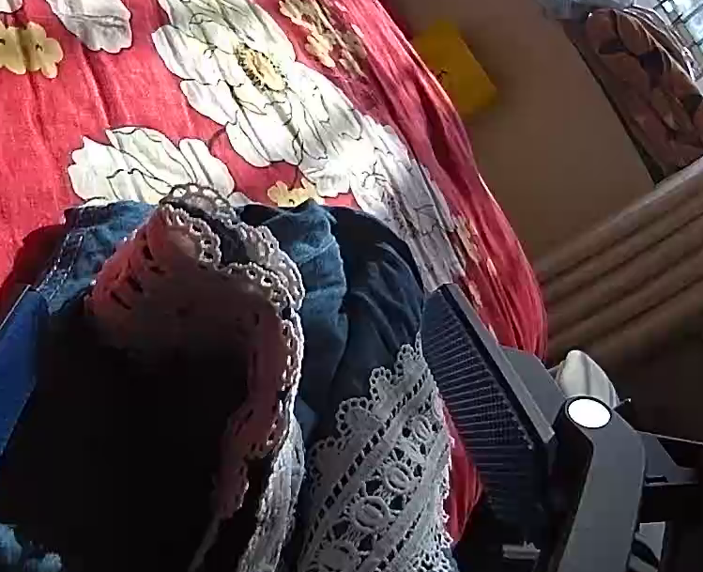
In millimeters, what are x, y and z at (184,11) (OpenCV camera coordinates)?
(-94, -156, 295)

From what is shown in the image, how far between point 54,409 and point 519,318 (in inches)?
17.78

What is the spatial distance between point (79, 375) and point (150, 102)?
14.8 cm

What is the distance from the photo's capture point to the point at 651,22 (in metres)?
1.513

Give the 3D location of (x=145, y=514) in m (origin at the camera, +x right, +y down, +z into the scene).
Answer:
(-0.054, 0.068, 0.150)

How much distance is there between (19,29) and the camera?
0.626 feet

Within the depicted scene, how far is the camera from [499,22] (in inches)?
62.35

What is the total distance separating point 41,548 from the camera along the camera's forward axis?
0.126m

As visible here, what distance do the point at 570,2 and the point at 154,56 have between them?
158.9 centimetres

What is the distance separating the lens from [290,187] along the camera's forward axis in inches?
11.78

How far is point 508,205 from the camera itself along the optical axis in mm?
1687

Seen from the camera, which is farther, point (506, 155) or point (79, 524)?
point (506, 155)

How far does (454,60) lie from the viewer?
1513 millimetres

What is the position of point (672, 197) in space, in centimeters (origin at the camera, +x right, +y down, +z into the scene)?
(87.6, -17.9, 138.1)

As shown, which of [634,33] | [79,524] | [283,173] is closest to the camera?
[79,524]

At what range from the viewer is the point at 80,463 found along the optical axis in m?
0.142

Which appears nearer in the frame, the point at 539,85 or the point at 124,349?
the point at 124,349

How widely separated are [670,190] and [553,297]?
17.40 inches

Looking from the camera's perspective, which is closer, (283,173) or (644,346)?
(283,173)

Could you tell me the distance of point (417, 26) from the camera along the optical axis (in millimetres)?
1666

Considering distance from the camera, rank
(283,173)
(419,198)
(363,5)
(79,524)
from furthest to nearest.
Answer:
(363,5) > (419,198) > (283,173) > (79,524)

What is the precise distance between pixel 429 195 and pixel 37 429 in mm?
368

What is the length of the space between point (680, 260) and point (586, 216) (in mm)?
328
